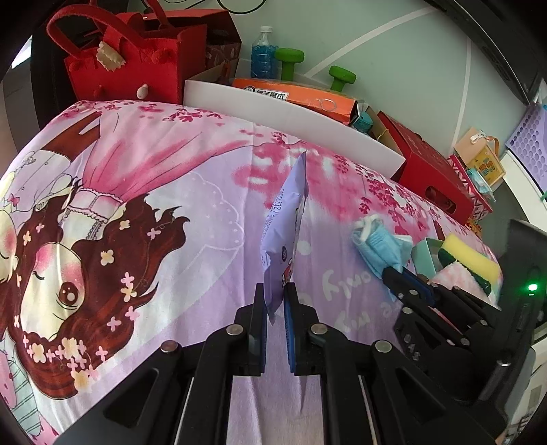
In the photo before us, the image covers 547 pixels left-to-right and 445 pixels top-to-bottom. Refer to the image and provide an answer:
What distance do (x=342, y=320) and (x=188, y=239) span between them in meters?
0.137

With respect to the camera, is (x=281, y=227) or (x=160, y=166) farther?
(x=160, y=166)

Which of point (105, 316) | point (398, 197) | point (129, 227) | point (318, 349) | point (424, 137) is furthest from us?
point (424, 137)

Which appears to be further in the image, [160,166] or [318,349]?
[160,166]

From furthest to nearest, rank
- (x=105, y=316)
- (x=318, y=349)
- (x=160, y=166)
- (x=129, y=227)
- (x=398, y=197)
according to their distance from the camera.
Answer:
1. (x=398, y=197)
2. (x=160, y=166)
3. (x=129, y=227)
4. (x=105, y=316)
5. (x=318, y=349)

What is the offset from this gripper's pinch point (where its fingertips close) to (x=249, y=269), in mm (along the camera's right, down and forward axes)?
(-17, -9, 24)

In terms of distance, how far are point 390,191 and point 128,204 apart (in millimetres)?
343

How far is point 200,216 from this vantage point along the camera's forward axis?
16.6 cm

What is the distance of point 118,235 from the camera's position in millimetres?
133

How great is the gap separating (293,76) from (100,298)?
1.957 ft

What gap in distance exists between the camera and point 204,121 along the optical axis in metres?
0.247

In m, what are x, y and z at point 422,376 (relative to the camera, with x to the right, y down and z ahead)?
(0.047, 0.044, 0.042)

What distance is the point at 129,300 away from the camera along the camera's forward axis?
11.3 centimetres

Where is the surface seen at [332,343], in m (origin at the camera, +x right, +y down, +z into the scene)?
(0.021, 0.037, 0.064)

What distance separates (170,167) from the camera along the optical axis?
0.607ft

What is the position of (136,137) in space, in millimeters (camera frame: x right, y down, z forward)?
(-165, -118, 195)

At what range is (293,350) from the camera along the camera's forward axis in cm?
6.6

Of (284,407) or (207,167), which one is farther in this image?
(207,167)

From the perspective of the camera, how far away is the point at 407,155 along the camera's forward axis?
0.363m

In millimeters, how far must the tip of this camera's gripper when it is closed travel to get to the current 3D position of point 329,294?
60

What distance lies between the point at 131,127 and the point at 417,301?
0.357 meters

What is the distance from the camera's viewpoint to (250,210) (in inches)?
7.27

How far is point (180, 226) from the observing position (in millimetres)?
156

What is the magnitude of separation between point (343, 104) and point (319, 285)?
27.6 centimetres

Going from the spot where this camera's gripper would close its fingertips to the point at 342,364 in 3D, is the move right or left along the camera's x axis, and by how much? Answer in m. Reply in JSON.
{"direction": "right", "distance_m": 0.022}

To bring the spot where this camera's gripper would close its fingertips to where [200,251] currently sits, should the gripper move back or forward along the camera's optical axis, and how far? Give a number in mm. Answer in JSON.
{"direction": "forward", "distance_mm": 19}

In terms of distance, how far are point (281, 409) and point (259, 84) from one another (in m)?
0.445
